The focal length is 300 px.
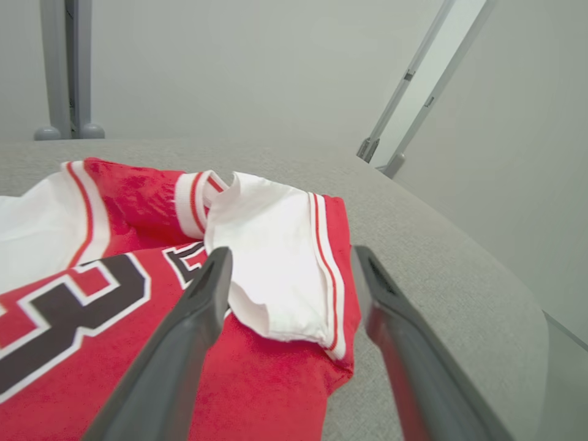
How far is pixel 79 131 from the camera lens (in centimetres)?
52.2

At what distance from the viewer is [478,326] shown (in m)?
0.303

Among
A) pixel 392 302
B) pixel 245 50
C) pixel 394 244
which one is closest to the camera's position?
pixel 392 302

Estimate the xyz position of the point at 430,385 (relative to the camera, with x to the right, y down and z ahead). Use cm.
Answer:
(2.8, 3.4, 6.2)

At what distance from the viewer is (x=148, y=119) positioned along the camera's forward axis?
0.586 metres

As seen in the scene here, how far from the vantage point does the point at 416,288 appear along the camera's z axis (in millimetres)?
305

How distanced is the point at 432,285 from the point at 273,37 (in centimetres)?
57.1

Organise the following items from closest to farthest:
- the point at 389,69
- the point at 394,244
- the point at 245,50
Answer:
the point at 394,244, the point at 245,50, the point at 389,69

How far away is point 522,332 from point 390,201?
0.227 meters

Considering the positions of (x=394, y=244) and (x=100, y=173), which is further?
(x=394, y=244)

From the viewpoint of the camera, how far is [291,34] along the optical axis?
2.084ft

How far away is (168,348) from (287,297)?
0.125 m

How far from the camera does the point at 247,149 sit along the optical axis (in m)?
0.415

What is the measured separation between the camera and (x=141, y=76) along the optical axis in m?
0.525

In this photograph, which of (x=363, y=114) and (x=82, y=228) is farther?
(x=363, y=114)

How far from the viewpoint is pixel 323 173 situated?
17.40 inches

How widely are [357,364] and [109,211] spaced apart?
19.7 cm

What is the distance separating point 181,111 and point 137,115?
0.085m

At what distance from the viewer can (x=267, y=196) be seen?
0.742 feet

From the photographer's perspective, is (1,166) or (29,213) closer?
(29,213)

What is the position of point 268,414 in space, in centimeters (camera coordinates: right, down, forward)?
(-1.3, 9.6, 15.1)

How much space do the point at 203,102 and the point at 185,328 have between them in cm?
64.5

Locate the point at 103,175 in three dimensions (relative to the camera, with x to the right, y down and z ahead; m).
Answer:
(-0.126, -0.030, 0.198)
